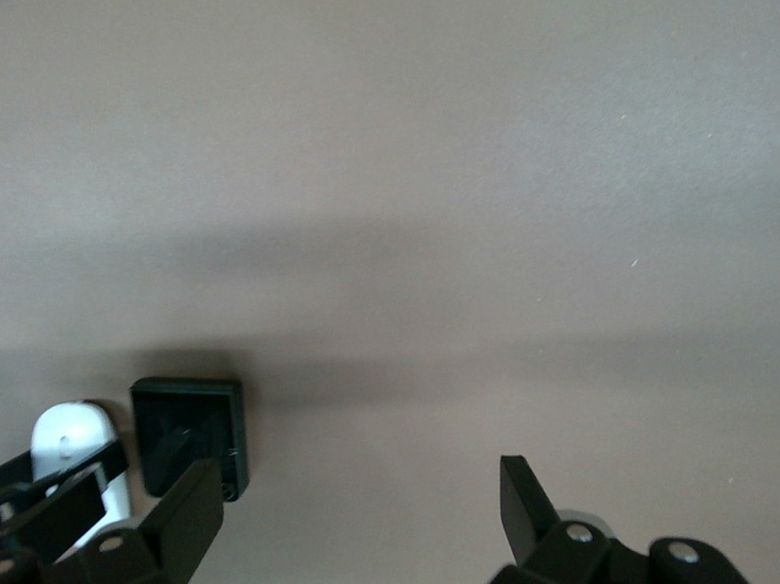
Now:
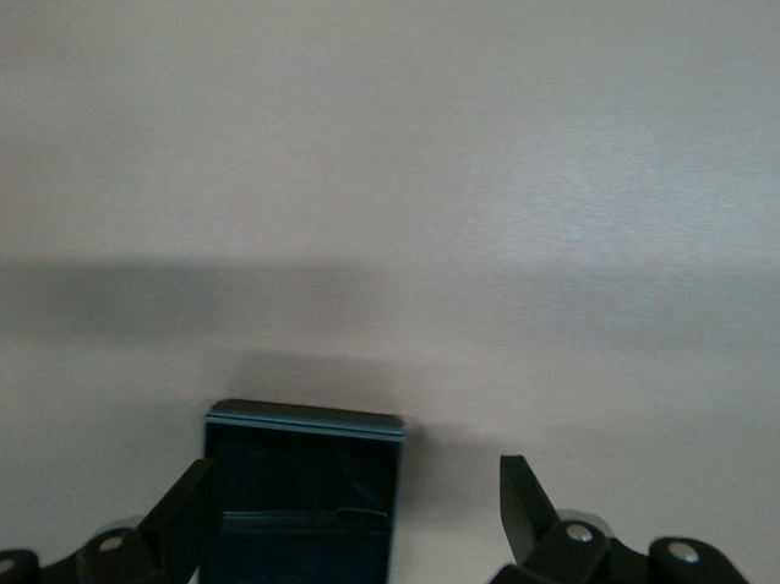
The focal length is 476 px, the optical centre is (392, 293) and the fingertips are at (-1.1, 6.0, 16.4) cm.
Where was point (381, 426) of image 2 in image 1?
[226, 386]
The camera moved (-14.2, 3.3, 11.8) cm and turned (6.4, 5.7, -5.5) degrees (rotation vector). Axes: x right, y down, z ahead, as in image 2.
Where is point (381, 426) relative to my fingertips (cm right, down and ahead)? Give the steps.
In image 1: (226, 386)
Lens distortion: small
With the camera's turn undone = (226, 386) rotated by (-6.4, -5.7, 5.5) degrees = (154, 428)
Parallax in x = 154 - 381 = -227 px
Pixels from centre = 154 - 392 = -238 px
Depth = (focal length · move right - pixels from centre · move ahead) / parallax = (476 · (-14.2) - (-238) · 11.8) / (-227) = (-6759.2 - (-2808.4)) / (-227) = -3950.8 / (-227) = 17.4 cm
Right of the camera = (x - centre x) · depth / focal length = (381 - 392) · 17.4 / 476 = -0.4 cm
Down from the camera = (y - centre y) · depth / focal length = (426 - 293) · 17.4 / 476 = 4.9 cm
From the fingertips = (right, down, depth) - fingertips = (-0.4, 4.9, 17.4) - (-1.1, 6.0, 16.4) = (0.7, -1.1, 1.0) cm
If I closed now, would that point be between the fingertips? maybe
